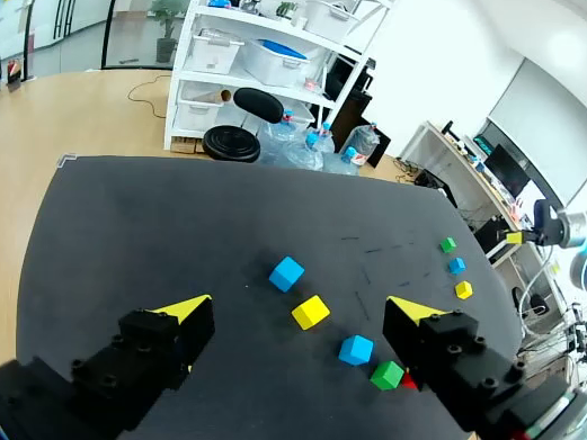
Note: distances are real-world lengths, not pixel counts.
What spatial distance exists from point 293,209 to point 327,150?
1.165 m

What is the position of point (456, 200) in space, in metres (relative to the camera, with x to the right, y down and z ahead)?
(2.204, -0.244, 2.651)

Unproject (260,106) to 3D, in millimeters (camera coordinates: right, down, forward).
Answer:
(-174, -596, 1137)

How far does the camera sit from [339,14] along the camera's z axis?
0.971 m

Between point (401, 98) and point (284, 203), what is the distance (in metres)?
2.365

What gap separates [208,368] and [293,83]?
154.8 centimetres

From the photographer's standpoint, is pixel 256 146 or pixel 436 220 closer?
pixel 436 220

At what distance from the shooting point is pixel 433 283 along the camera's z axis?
0.439 metres

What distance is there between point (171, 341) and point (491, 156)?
10.212 feet

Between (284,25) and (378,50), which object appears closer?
(284,25)

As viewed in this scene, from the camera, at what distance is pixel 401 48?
5.322 ft

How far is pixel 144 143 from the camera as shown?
1.377 meters

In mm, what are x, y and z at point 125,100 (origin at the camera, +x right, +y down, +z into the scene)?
(-1564, -1087, 1578)

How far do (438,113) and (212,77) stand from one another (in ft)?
8.248

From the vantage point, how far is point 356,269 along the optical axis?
1.256ft

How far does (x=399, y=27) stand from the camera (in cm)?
144.5

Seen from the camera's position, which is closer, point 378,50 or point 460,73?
point 378,50

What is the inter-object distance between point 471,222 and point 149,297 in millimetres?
3341

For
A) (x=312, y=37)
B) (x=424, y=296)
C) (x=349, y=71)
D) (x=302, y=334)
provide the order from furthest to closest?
(x=349, y=71) → (x=312, y=37) → (x=424, y=296) → (x=302, y=334)

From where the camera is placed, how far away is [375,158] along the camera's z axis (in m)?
2.244

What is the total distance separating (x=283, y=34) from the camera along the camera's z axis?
1.336m

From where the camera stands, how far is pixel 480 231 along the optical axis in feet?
6.479

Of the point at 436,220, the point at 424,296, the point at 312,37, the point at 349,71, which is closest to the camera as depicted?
the point at 424,296
